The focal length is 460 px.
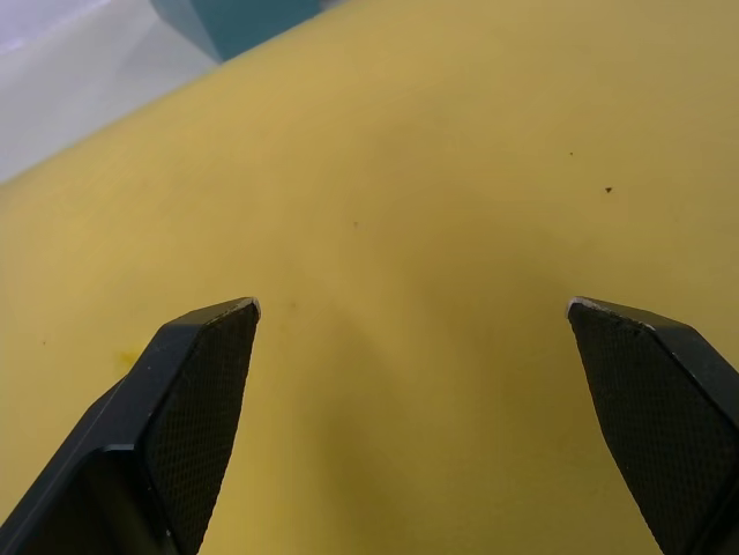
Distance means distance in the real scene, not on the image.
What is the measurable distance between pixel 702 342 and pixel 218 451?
3.21 inches

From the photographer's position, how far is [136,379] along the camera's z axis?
6.3 centimetres

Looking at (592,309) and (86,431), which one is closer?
(86,431)

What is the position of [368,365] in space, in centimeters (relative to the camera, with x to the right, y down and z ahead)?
(0.0, 2.8, 13.5)

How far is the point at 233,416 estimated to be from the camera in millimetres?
85

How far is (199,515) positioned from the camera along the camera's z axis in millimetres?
69

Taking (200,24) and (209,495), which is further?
(200,24)

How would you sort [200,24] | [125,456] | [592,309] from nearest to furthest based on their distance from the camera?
1. [125,456]
2. [592,309]
3. [200,24]

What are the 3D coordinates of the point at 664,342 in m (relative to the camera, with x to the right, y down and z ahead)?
(0.047, 0.012, 0.071)

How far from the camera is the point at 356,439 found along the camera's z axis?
4.33 inches

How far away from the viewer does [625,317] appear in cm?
8.2

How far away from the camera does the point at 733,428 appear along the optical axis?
0.057m

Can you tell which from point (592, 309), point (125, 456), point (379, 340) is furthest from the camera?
point (379, 340)

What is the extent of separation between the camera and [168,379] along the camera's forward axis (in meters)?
0.063

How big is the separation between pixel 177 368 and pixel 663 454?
75mm

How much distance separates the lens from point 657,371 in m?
0.071

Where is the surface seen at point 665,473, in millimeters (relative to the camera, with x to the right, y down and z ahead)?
(46, 32, 69)

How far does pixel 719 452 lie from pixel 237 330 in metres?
0.080

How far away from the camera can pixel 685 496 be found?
0.213 ft

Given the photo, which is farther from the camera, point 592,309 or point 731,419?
point 592,309

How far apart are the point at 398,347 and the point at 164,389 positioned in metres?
0.086
